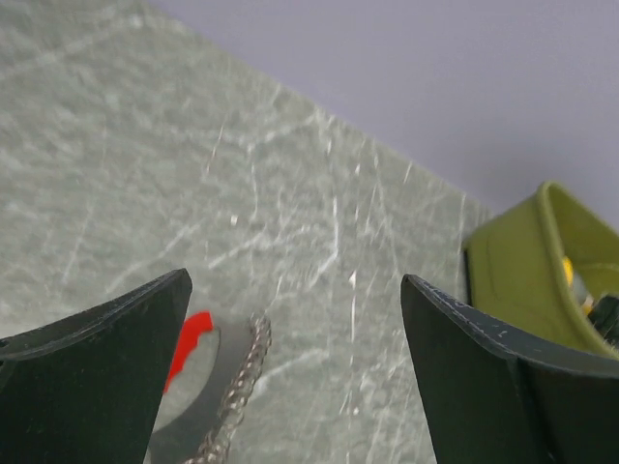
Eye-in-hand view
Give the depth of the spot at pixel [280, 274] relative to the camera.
Around 17.6 inches
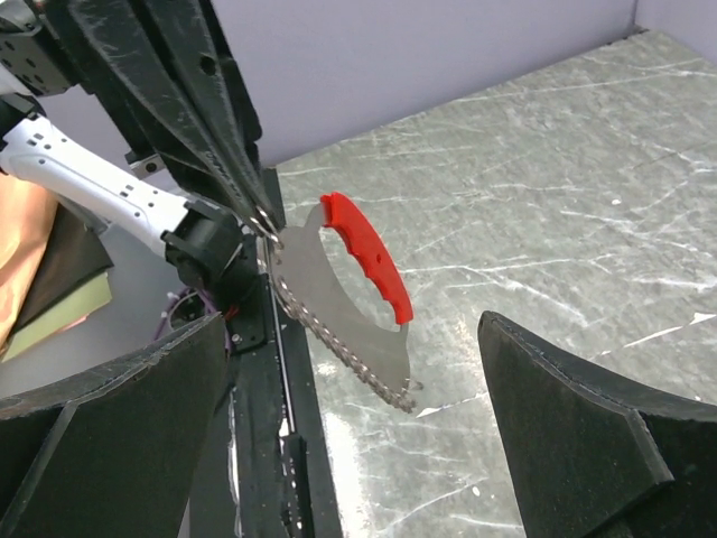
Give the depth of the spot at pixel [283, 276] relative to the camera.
Around 8.4 inches
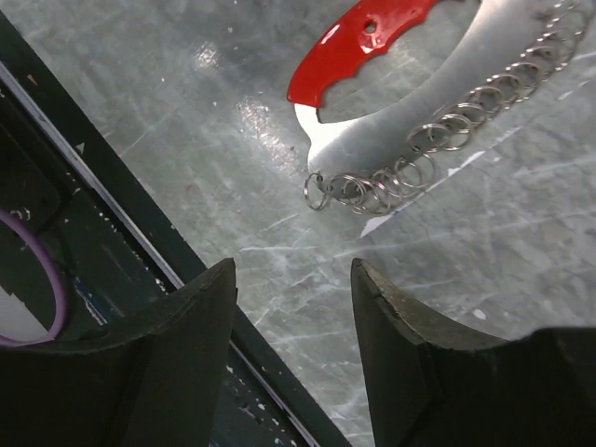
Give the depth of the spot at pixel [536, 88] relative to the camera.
Around 7.6 inches
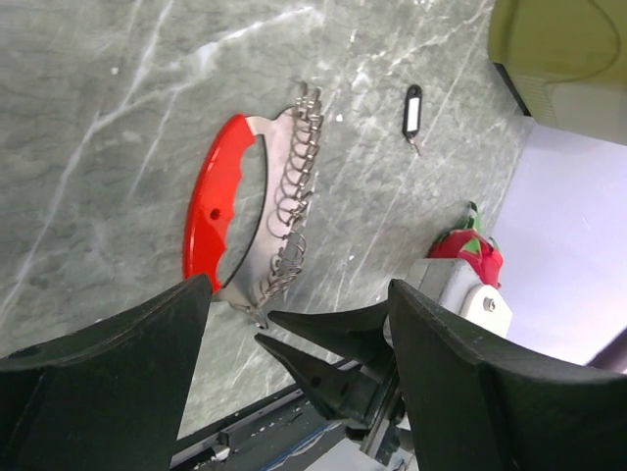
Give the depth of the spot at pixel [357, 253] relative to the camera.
Around 15.2 inches
